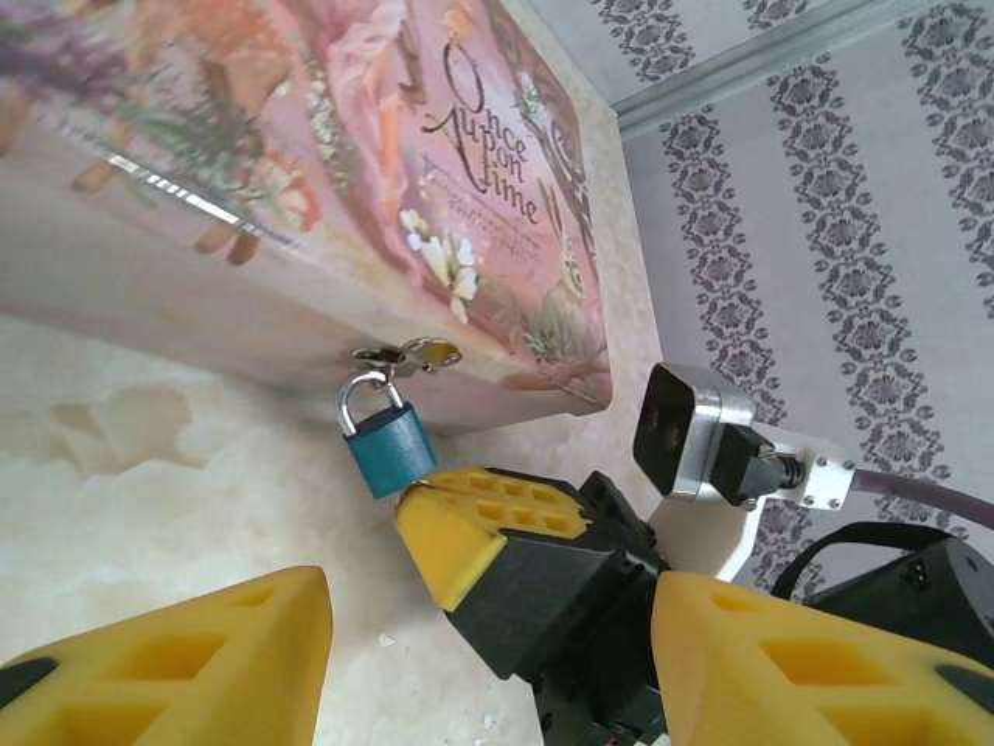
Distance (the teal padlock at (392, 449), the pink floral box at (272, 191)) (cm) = 9.1
